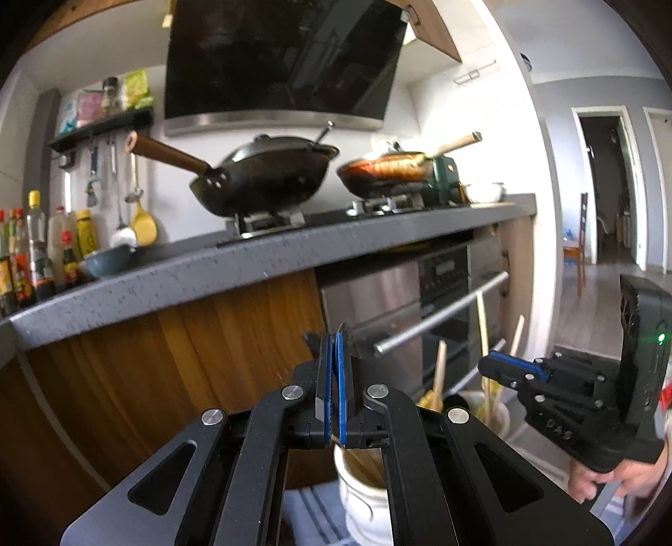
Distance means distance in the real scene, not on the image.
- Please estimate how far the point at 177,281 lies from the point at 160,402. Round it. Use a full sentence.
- In the real scene, the point at 177,281 and the point at 160,402 are separated by 7 in, point to point.
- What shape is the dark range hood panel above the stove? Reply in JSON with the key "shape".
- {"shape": "rectangular"}
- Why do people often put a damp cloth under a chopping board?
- It keeps the board from sliding around while they cut.
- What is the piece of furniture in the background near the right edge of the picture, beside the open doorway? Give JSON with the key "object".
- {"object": "wooden chair"}
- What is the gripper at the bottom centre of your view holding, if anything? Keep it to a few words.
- Nothing, its jaws are closed
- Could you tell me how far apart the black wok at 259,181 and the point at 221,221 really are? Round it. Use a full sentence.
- The black wok at 259,181 and the point at 221,221 sit about 16 in from each other.
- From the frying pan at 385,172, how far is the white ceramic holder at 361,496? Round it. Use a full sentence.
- As the crow flies, the frying pan at 385,172 to the white ceramic holder at 361,496 is 28 in.
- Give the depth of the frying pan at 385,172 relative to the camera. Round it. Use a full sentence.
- The frying pan at 385,172 has a depth from the camera of 26 in.
